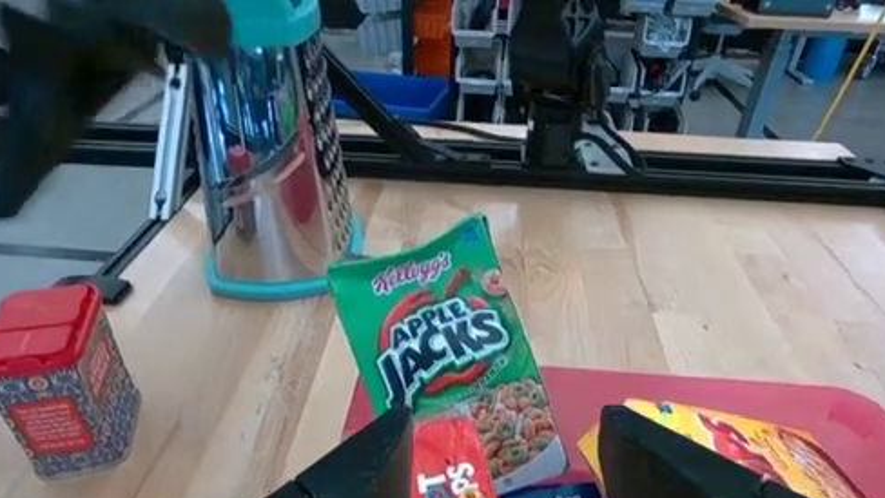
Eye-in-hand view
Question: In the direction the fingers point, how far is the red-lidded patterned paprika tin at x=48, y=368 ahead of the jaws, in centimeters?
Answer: I'd say 15.0 centimeters.

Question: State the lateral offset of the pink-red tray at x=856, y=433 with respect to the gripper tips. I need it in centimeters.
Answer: Approximately 18.9 centimeters right.

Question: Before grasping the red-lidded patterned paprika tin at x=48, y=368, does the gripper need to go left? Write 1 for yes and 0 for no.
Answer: 1

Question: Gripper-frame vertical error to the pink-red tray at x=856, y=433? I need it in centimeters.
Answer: Move 9.2 centimeters down.

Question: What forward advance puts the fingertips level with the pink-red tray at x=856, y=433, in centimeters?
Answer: About 15.3 centimeters along the axis.

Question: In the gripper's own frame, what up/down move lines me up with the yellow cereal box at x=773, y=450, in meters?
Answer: Move the gripper 0.086 meters down.

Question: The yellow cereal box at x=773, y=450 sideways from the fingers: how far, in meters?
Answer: Probably 0.135 meters right.

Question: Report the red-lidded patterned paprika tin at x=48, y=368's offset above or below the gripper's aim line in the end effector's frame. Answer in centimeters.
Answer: Shift 5.6 centimeters down.

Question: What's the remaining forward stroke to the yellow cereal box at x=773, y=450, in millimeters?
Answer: The yellow cereal box at x=773, y=450 is 129 millimeters ahead.

